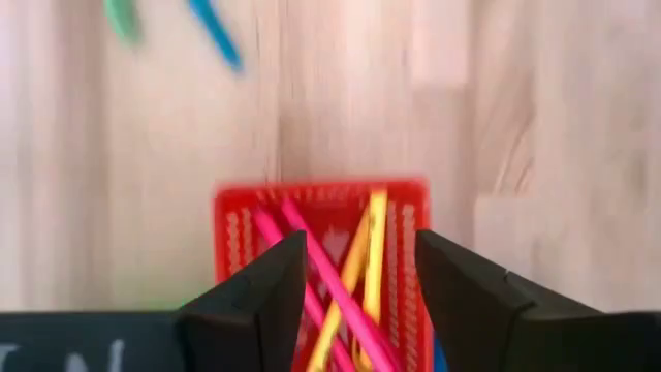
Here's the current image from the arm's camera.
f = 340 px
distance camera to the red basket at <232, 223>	18 centimeters
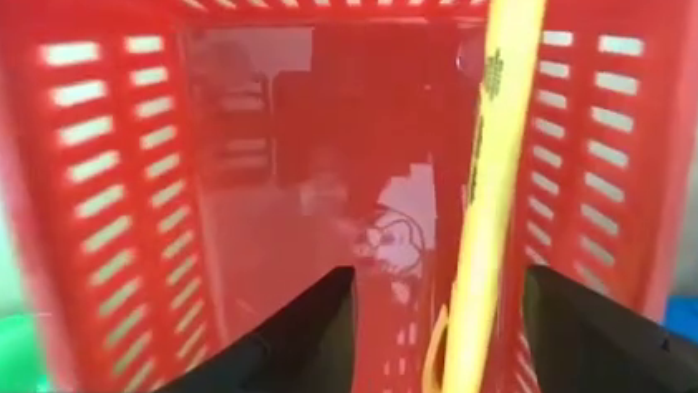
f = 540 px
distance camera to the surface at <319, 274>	15 centimeters
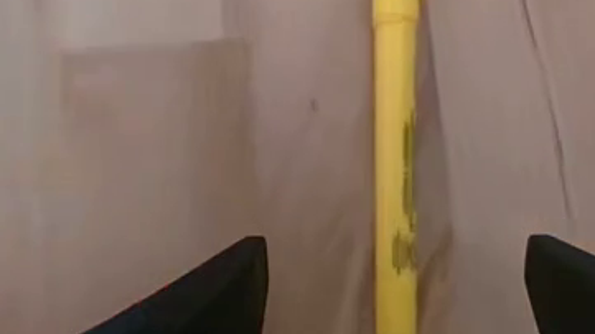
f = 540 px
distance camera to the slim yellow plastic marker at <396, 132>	12 centimeters
